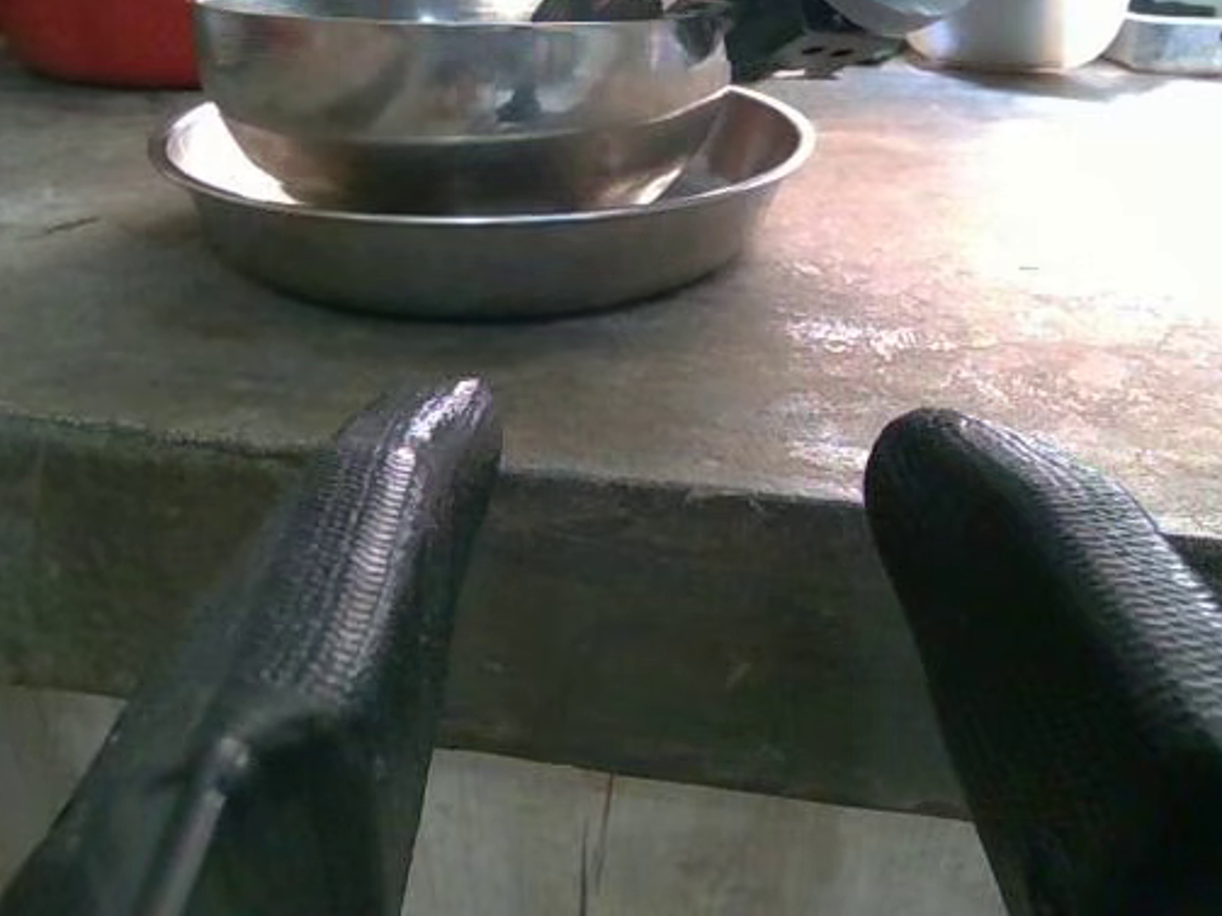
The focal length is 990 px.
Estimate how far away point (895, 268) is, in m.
0.277
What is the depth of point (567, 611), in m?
0.189
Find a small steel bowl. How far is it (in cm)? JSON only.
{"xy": [348, 78], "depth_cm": 20.6}
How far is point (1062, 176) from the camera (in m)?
0.374
